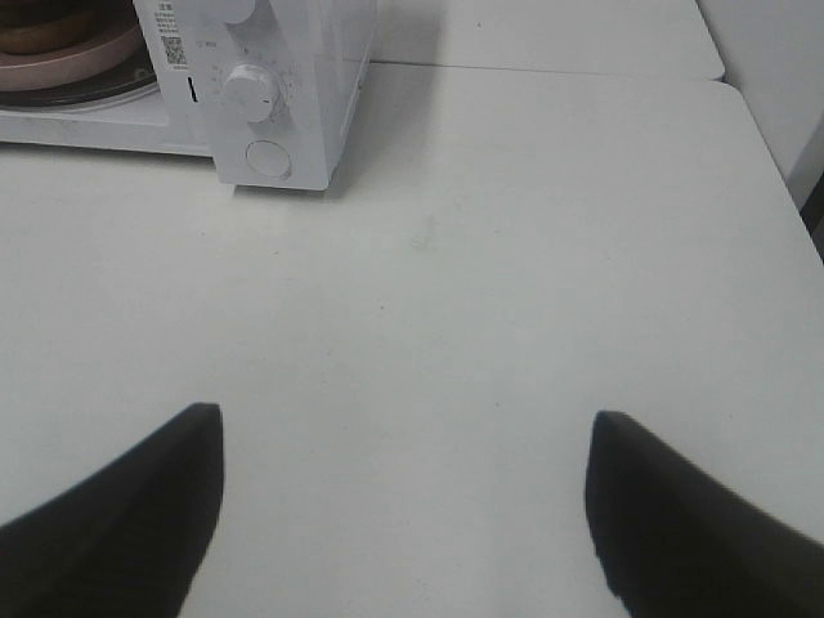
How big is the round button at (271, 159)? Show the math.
Real size ≈ 3.4 cm
Endpoints: (248, 151), (290, 166)
Apparent size = √((290 - 248)² + (166 - 151)²) = 45 px
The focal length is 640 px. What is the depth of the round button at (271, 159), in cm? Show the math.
Depth = focal length · real size / apparent size = 640 · 3.4 / 45 = 48.4 cm
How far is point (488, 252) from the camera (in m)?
0.499
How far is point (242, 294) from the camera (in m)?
0.469
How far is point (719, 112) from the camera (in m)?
0.628
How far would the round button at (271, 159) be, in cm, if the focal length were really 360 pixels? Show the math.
Depth = focal length · real size / apparent size = 360 · 3.4 / 45 = 27.2 cm
